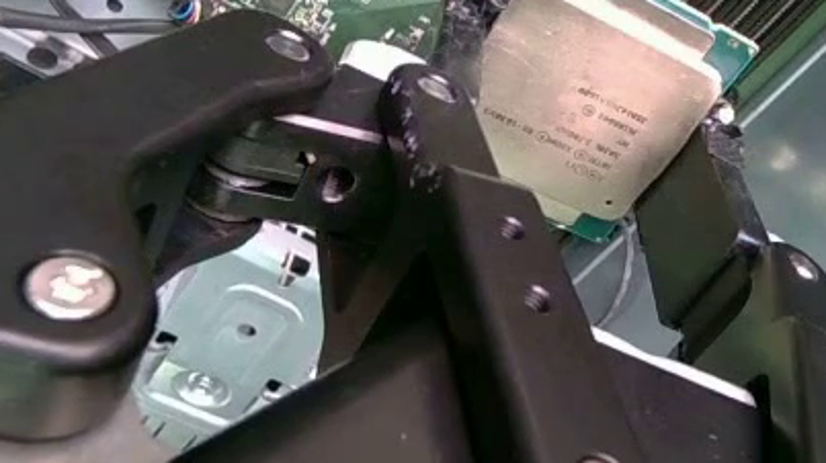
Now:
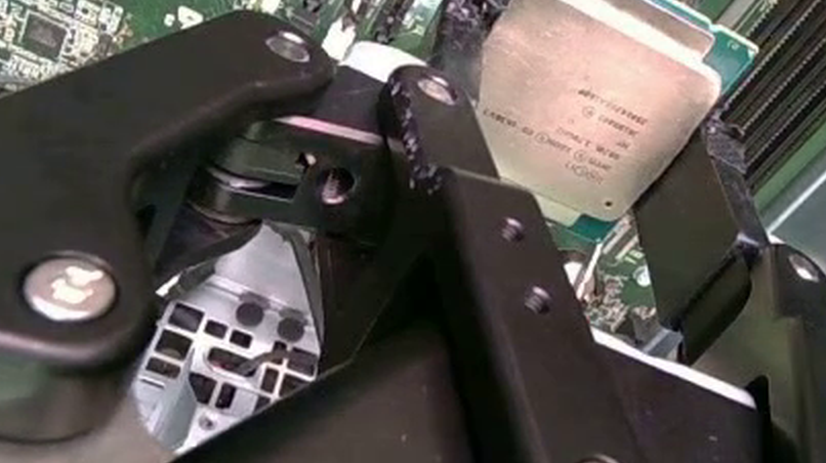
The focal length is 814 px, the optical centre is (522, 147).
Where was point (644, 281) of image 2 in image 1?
hidden
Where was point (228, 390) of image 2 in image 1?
hidden
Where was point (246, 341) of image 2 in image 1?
hidden
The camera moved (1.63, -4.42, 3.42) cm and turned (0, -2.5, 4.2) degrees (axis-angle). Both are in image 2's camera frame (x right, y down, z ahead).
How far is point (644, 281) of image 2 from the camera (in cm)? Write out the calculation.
Same point in image 1: hidden, so can't triangulate
Depth by eye: about 28.7 cm
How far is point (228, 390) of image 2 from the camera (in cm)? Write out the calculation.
Same point in image 1: hidden, so can't triangulate
Depth by eye: about 29.2 cm
